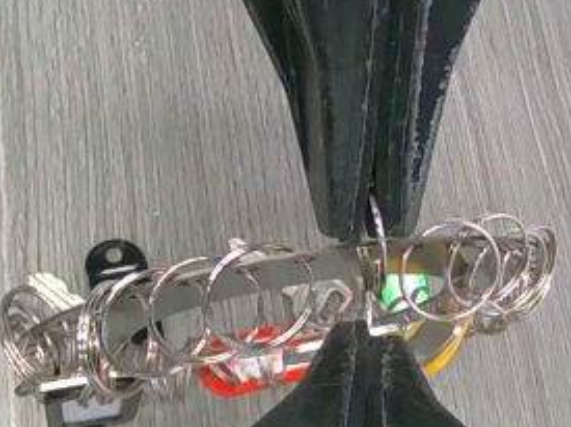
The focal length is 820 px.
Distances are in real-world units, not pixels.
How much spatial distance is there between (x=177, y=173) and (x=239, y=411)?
9.5 centimetres

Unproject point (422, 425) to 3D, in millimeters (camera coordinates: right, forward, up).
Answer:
(16, 95, -25)

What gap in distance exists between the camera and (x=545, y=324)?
34.0 cm

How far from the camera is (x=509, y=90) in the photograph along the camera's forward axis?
0.38m

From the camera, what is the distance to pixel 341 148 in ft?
0.44

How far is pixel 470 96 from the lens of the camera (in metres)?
0.37

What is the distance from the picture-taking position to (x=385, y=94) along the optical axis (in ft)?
0.42

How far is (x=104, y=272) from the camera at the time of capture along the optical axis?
300 mm

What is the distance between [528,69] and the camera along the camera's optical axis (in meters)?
0.39

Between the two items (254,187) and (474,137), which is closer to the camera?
(254,187)

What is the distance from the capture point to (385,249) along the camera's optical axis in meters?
0.15

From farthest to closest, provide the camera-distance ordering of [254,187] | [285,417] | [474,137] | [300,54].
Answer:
[474,137] → [254,187] → [300,54] → [285,417]

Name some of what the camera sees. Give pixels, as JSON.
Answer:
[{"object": "grey metal band", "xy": [258, 264]}]

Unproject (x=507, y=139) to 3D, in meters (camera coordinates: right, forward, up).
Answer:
(0.102, 0.368, 0.034)

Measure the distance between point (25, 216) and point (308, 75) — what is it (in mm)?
194

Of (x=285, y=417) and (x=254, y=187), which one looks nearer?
(x=285, y=417)

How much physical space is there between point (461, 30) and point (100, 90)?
0.756 feet

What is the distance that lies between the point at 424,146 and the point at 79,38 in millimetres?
231
